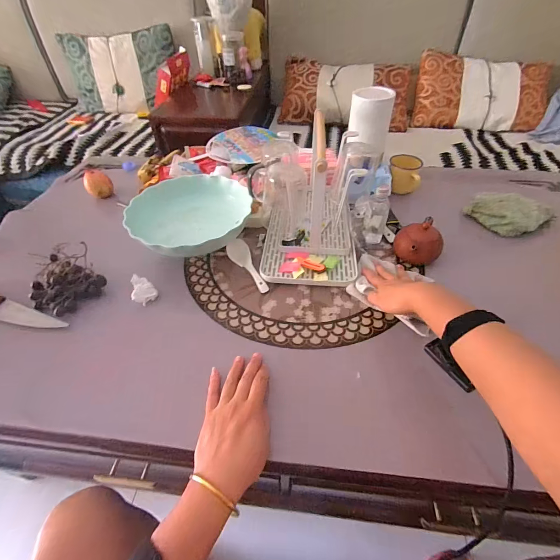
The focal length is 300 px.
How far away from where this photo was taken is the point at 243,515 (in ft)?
2.303

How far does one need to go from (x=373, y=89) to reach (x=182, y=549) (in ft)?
2.571

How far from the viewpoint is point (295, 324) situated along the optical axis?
18.85 inches

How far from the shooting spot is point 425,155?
1.114 m

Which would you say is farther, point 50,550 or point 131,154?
point 131,154

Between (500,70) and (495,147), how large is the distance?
337mm

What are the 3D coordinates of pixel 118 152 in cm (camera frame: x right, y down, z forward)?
(-64.9, -51.1, 118.9)

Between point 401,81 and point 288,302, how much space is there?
1234 mm

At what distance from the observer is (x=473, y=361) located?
0.300 m

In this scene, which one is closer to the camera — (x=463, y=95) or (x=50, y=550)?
(x=50, y=550)

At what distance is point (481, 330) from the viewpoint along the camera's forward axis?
1.001 feet

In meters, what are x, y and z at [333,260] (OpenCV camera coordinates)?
(0.102, -0.036, 0.561)

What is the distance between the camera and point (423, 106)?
1.236 metres

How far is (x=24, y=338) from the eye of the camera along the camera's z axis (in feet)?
1.787

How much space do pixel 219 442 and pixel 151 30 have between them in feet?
5.445

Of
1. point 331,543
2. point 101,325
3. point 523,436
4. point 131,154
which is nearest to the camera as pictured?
point 523,436

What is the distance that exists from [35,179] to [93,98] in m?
0.571

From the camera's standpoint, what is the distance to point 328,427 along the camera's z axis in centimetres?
54.4

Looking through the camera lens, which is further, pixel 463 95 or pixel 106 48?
pixel 106 48

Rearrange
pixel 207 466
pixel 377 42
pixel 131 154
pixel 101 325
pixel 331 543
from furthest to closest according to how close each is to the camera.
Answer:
pixel 377 42 > pixel 131 154 > pixel 331 543 > pixel 101 325 > pixel 207 466

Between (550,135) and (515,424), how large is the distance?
4.574ft

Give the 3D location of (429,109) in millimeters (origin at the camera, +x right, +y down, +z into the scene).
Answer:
(616, -699, 1219)

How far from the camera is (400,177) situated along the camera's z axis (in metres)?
0.704
